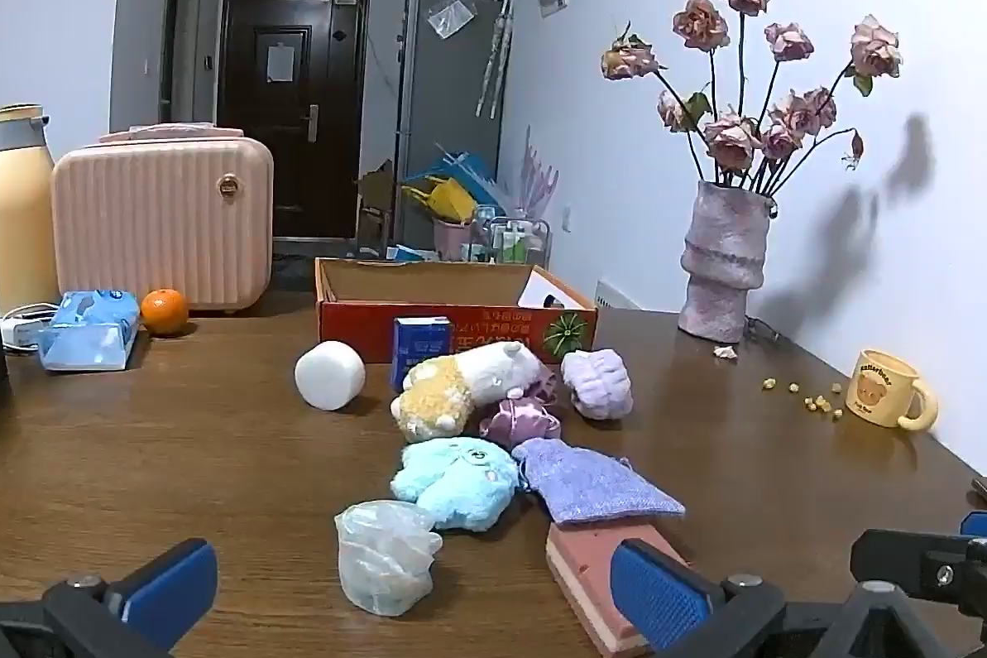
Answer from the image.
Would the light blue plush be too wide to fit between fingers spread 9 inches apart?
Nope

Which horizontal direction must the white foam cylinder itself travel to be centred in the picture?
right

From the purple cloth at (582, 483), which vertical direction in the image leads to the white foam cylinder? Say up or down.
up

